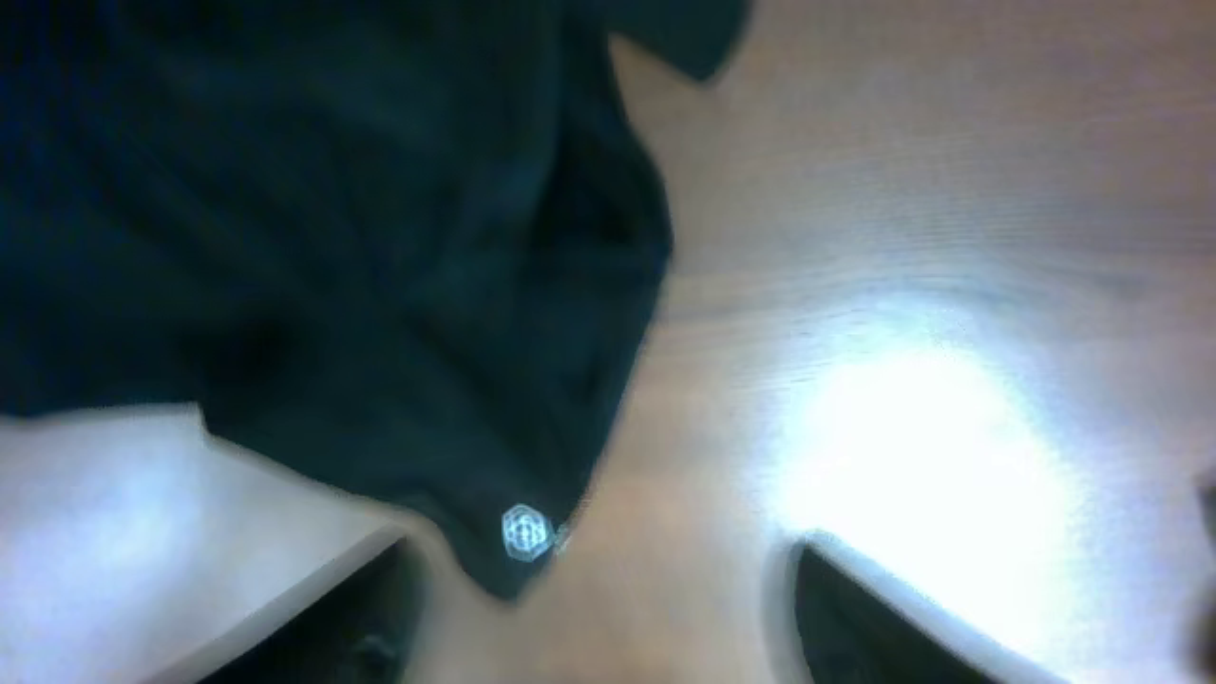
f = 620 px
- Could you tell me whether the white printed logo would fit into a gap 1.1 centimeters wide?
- no
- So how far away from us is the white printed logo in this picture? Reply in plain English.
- 29.0 centimeters or so.
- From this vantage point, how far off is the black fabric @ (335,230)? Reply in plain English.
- Close to 24.1 centimeters.
